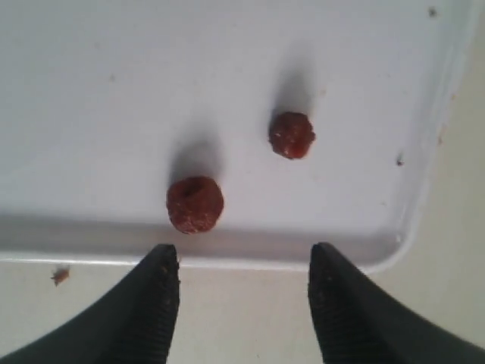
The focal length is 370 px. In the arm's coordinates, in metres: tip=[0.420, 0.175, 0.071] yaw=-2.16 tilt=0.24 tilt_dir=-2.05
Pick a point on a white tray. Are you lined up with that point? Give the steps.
White tray: at (129, 96)
Where the gripper would land: (209, 189)
Error right in the image ≈ -0.035 m
Error up in the image ≈ 0.044 m
Image right, in the arm's axes = (cos(yaw), sin(yaw)) = (cos(-2.16), sin(-2.16)) = (-0.556, -0.831)
Image up, in the arm's axes = (-sin(yaw), cos(yaw)) = (0.831, -0.556)
Move = error right × image right + error up × image up = -0.035 × (-0.556, -0.831) + 0.044 × (0.831, -0.556) = (0.056, 0.005) m
Target = tip + move = (0.420, 0.175) + (0.056, 0.005) = (0.476, 0.180) m
Length of the move = √(0.056² + 0.005²) = 0.056 m
Lined up (within 0.02 m)? 0.056 ≥ 0.02, so no
